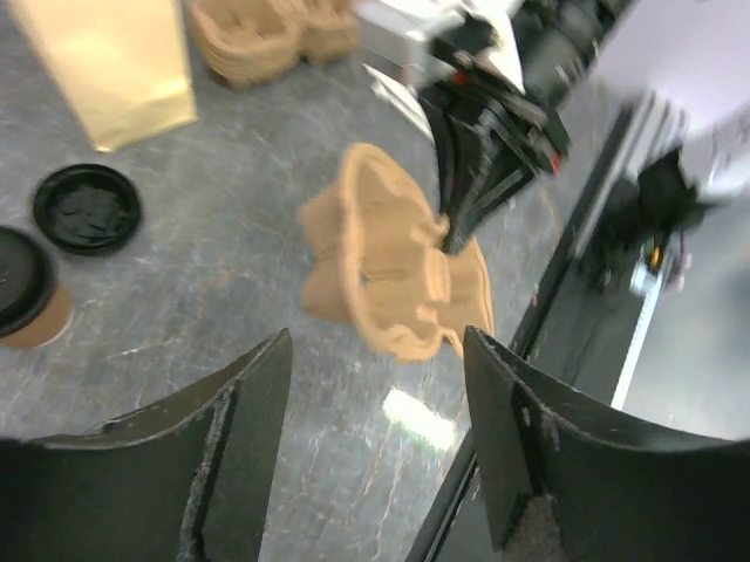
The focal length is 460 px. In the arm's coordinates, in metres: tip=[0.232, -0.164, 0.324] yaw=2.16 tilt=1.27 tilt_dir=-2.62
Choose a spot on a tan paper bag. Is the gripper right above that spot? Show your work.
Tan paper bag: at (113, 53)
Where the gripper would land: (305, 425)
Error right in the picture ≈ -0.192 m
Error up in the picture ≈ 0.294 m
Picture right, in the arm's axes = (cos(yaw), sin(yaw)) = (cos(2.16), sin(2.16)) = (-0.556, 0.831)
Picture up, in the arm's axes = (-sin(yaw), cos(yaw)) = (-0.831, -0.556)
Move = error right · picture right + error up · picture up = -0.192 · (-0.556, 0.831) + 0.294 · (-0.831, -0.556) = (-0.138, -0.323) m
New position = tip + move = (0.232, -0.164) + (-0.138, -0.323) = (0.094, -0.487) m
Distance to move = √((-0.138)² + (-0.323)²) = 0.351 m
Lined up (within 0.02 m)? 0.351 ≥ 0.02, so no
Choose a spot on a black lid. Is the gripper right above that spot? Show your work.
Black lid: at (87, 204)
Where the gripper would land: (305, 425)
Error right in the picture ≈ -0.225 m
Error up in the picture ≈ 0.200 m
Picture right, in the arm's axes = (cos(yaw), sin(yaw)) = (cos(2.16), sin(2.16)) = (-0.556, 0.831)
Picture up, in the arm's axes = (-sin(yaw), cos(yaw)) = (-0.831, -0.556)
Move = error right · picture right + error up · picture up = -0.225 · (-0.556, 0.831) + 0.200 · (-0.831, -0.556) = (-0.041, -0.298) m
New position = tip + move = (0.232, -0.164) + (-0.041, -0.298) = (0.191, -0.462) m
Distance to move = √((-0.041)² + (-0.298)²) = 0.301 m
Lined up (within 0.02 m)? 0.301 ≥ 0.02, so no
